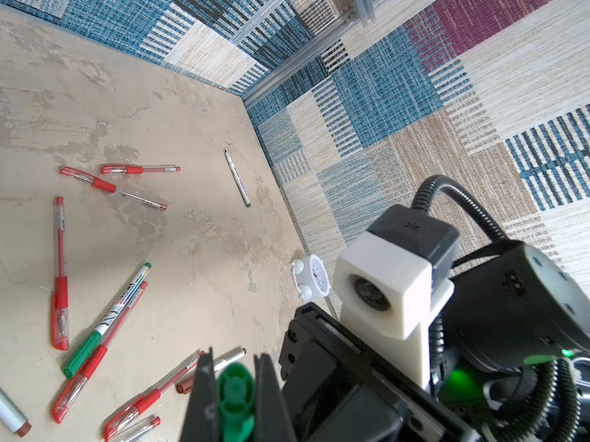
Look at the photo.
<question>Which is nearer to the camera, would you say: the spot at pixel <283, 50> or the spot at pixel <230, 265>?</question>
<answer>the spot at pixel <230, 265></answer>
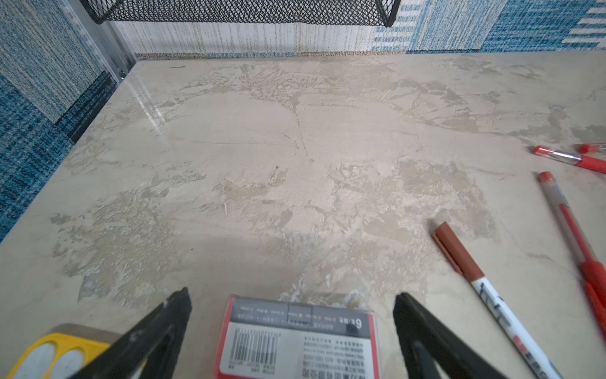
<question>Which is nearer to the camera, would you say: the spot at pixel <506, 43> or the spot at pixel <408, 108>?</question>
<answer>the spot at pixel <408, 108></answer>
